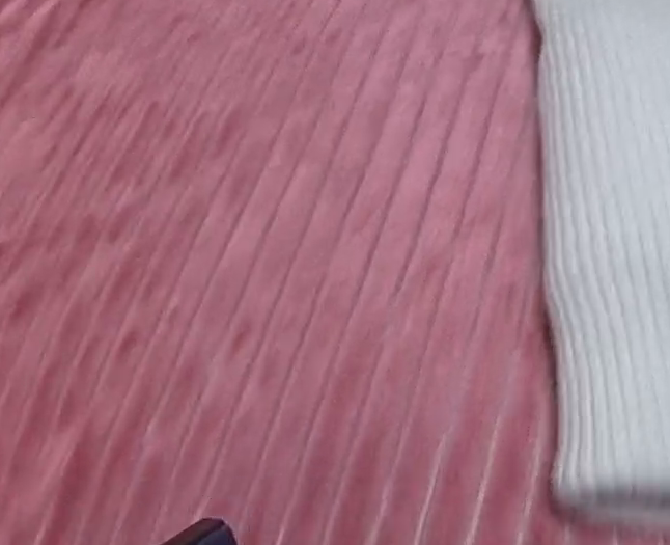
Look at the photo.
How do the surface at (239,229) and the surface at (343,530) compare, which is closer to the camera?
the surface at (343,530)
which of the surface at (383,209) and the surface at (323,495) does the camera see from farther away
the surface at (383,209)
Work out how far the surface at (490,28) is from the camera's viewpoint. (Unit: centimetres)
29.0 cm
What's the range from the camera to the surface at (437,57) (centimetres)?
28.6 cm
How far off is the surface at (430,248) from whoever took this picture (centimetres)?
23.8 cm
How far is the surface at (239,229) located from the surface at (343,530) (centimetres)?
11.0 cm
